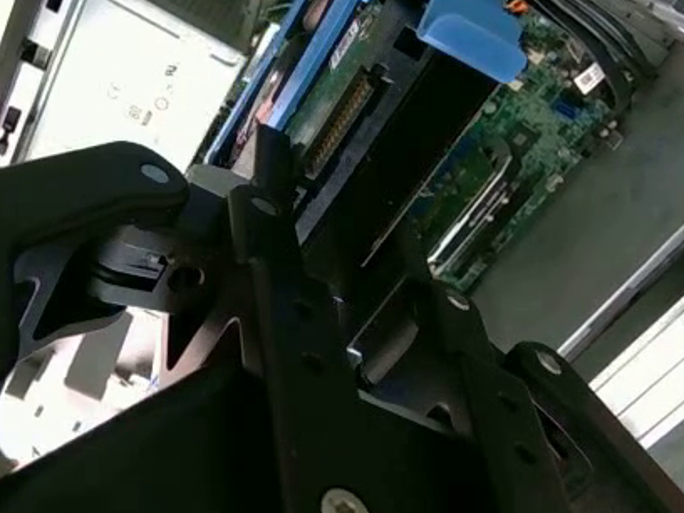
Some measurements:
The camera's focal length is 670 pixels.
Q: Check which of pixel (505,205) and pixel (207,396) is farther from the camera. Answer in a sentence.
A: Pixel (505,205) is further.
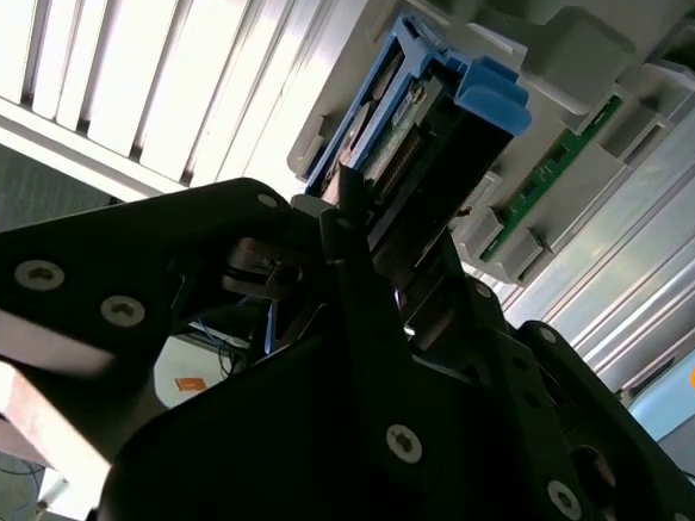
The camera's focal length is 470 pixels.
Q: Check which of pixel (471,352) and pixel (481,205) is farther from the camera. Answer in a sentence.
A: Pixel (481,205) is further.
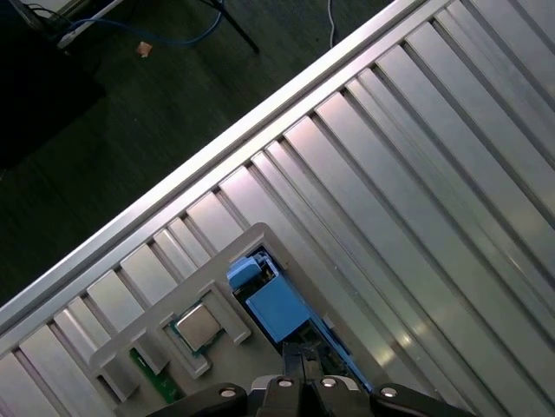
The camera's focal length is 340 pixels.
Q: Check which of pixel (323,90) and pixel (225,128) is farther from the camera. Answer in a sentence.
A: Pixel (225,128) is further.
